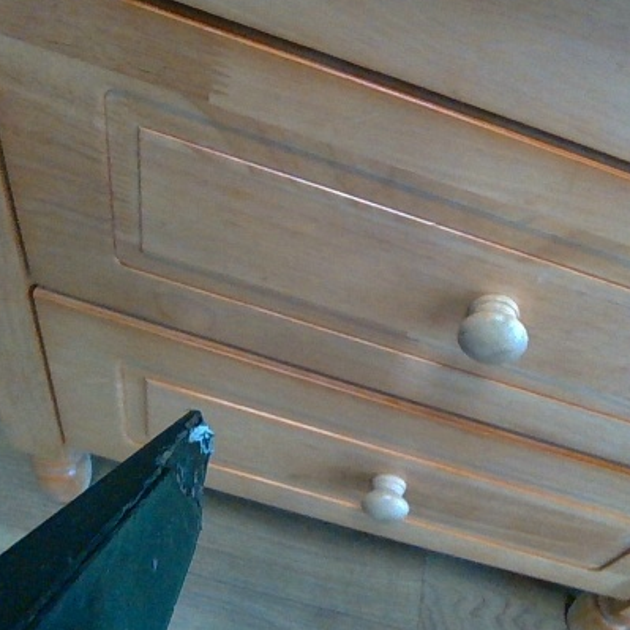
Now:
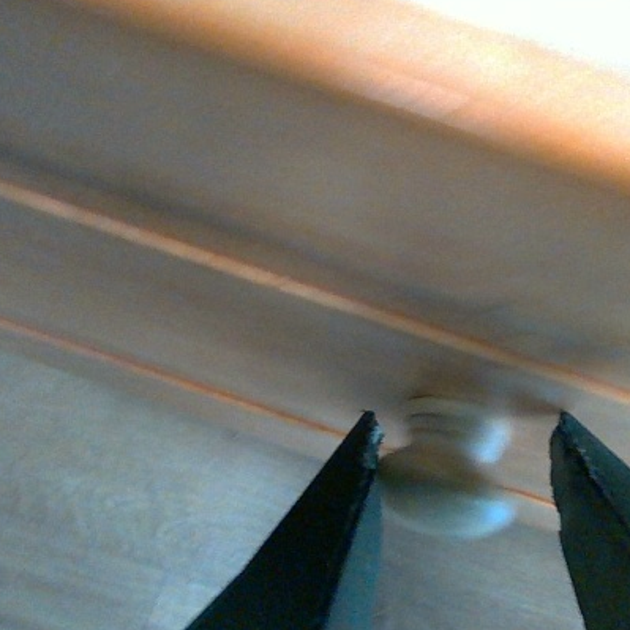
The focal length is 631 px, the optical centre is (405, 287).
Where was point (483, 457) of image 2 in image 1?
moved
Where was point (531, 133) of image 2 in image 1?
out of view
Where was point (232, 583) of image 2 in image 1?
on the gripper
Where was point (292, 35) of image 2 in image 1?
out of view
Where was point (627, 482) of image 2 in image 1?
on the gripper
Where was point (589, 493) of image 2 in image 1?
on the gripper
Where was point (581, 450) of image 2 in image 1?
on the gripper
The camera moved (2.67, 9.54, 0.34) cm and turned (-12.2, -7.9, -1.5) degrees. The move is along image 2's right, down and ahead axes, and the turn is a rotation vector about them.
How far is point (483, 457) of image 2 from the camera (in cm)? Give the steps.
In image 1: it moved, so can't triangulate
Depth by eye ~ 8.8 cm
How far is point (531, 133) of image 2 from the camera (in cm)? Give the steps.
In image 1: out of view, so can't triangulate
Depth by eye ~ 6.4 cm
